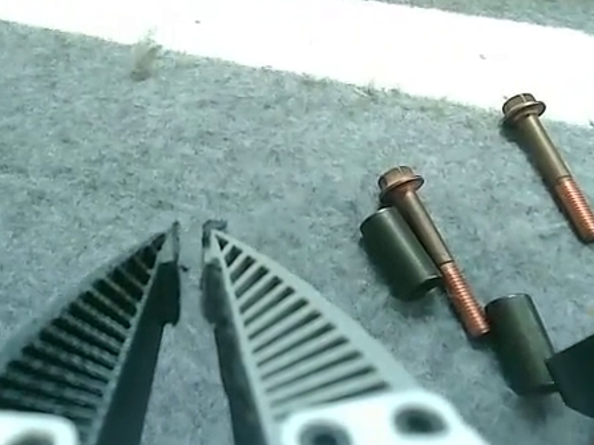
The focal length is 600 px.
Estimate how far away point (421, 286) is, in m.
0.233
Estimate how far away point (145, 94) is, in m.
0.298
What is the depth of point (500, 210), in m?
0.269
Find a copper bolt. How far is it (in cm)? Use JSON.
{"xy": [401, 183], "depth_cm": 25.7}
